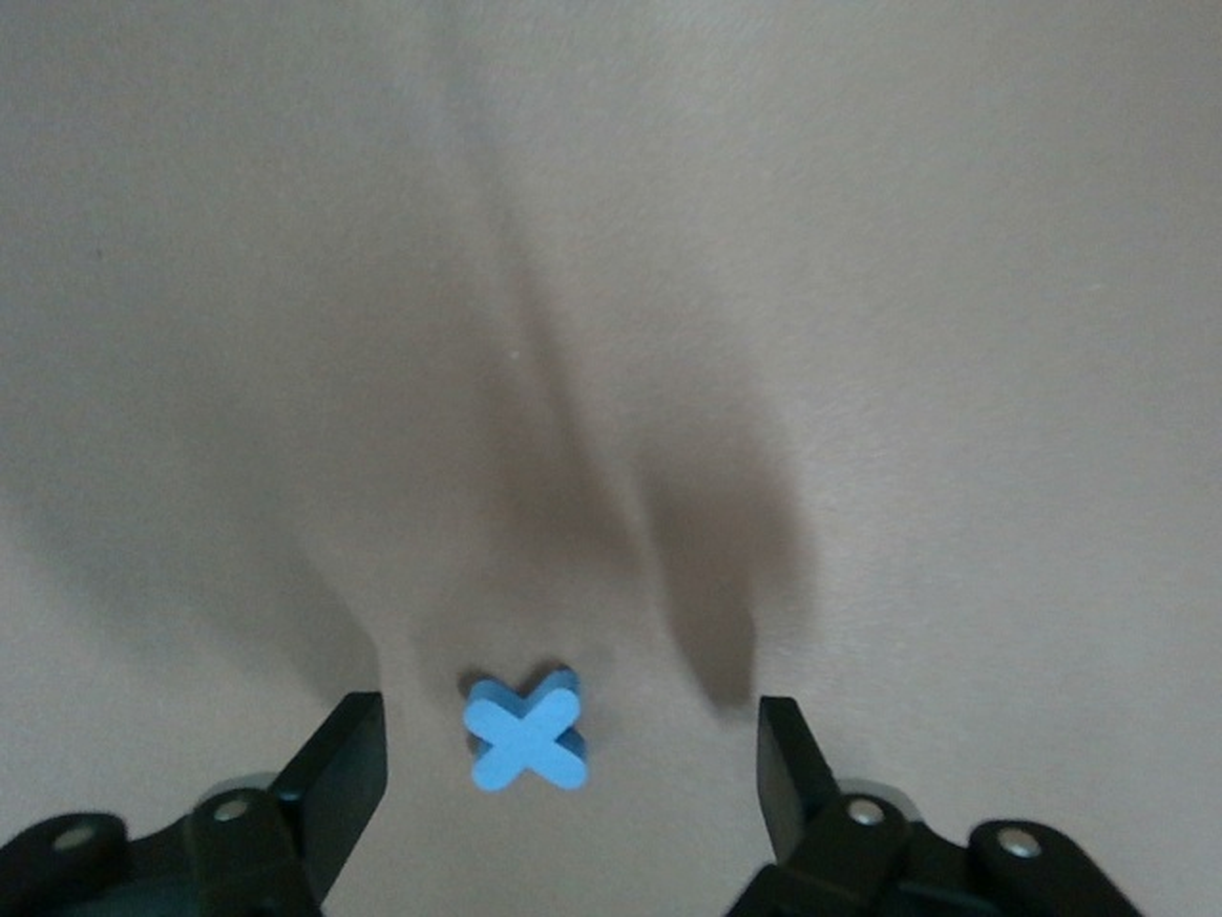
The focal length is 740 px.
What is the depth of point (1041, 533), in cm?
15.2
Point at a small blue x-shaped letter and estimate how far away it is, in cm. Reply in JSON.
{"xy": [524, 734], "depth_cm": 15.1}
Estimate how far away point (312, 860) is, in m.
0.118
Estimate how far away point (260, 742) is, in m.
0.158
